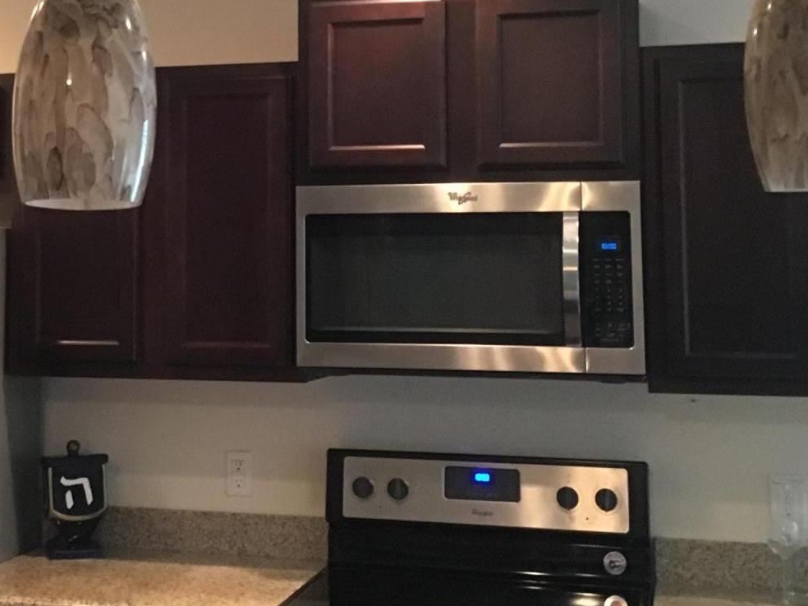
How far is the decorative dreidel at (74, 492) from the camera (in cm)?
375.8
